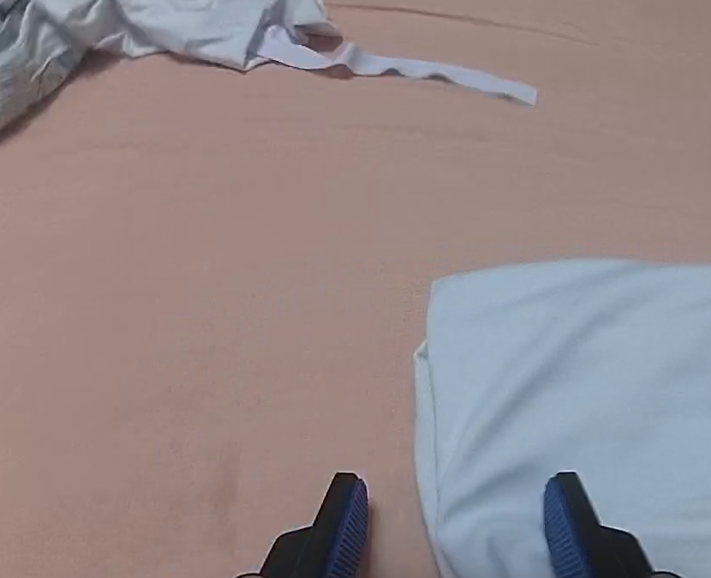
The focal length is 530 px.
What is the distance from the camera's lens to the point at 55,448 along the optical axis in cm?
14.9

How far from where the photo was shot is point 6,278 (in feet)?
0.61

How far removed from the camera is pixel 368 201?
20.3 cm

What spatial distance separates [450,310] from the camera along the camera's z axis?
159 mm

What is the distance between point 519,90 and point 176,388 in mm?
213

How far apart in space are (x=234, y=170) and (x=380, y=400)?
0.383ft

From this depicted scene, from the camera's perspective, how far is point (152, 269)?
186 millimetres

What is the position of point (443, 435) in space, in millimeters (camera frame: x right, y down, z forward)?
(23, 39, 136)

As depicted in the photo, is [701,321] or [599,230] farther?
[599,230]

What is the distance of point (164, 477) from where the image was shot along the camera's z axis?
144 millimetres

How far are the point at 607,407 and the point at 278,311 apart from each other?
108mm

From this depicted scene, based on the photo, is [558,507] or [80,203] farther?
[80,203]

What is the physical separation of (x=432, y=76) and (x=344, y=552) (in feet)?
0.75

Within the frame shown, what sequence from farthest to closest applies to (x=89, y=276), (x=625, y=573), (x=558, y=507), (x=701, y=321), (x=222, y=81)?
(x=222, y=81) → (x=89, y=276) → (x=701, y=321) → (x=558, y=507) → (x=625, y=573)

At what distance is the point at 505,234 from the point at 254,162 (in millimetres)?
107

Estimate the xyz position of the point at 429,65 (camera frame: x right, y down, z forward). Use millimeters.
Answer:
(35, -119, 259)

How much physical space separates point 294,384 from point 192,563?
0.207 feet

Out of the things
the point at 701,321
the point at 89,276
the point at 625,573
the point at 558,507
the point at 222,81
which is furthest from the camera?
the point at 222,81

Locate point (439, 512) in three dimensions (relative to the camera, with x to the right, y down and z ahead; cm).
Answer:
(2.0, 5.7, 12.4)

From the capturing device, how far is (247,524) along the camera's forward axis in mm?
137

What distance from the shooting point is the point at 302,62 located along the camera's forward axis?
0.844ft

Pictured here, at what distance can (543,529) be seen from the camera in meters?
0.12

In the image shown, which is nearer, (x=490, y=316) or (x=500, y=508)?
(x=500, y=508)
